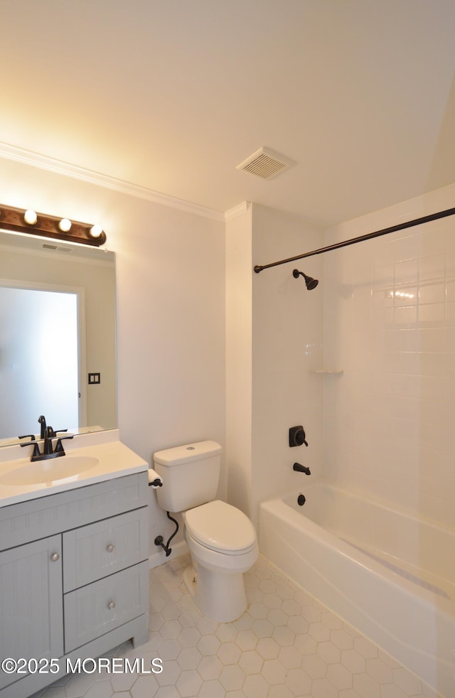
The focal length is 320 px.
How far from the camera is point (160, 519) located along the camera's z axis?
207 cm

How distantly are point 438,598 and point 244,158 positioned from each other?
7.22 feet

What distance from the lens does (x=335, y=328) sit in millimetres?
2533

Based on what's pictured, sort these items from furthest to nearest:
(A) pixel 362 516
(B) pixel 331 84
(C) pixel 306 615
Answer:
(A) pixel 362 516 → (C) pixel 306 615 → (B) pixel 331 84

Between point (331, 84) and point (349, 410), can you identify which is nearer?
point (331, 84)

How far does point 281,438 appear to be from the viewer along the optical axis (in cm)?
233

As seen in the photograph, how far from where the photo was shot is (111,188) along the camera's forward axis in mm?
1877

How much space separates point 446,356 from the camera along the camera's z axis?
6.26ft

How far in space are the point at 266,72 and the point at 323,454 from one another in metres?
2.45

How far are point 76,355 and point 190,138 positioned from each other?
1244 mm

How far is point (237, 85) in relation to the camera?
118 cm

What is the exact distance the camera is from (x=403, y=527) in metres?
2.05

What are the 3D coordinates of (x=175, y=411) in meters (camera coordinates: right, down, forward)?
(-0.34, 0.41, 2.14)

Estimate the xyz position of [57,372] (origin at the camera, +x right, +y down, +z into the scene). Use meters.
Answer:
(-0.91, 0.12, 1.74)

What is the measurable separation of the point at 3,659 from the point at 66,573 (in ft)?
1.00

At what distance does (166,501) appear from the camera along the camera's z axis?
1.94 m

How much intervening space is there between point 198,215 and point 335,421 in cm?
184

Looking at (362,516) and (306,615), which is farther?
(362,516)

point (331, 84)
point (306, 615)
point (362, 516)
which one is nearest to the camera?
point (331, 84)

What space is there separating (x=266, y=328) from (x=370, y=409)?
951 mm

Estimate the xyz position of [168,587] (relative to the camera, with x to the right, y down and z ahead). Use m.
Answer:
(-0.34, 1.39, 1.89)

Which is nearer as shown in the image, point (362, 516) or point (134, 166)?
point (134, 166)

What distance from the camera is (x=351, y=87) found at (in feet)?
3.87
